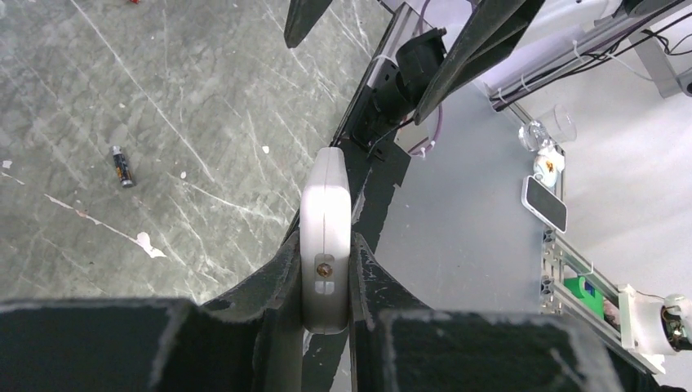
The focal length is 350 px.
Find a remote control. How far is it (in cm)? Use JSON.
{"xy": [325, 214], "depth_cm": 11.0}
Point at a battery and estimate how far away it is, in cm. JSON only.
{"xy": [123, 166], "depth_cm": 34.6}
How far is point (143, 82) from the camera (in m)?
0.389
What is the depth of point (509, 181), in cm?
74.1
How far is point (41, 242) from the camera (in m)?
0.301
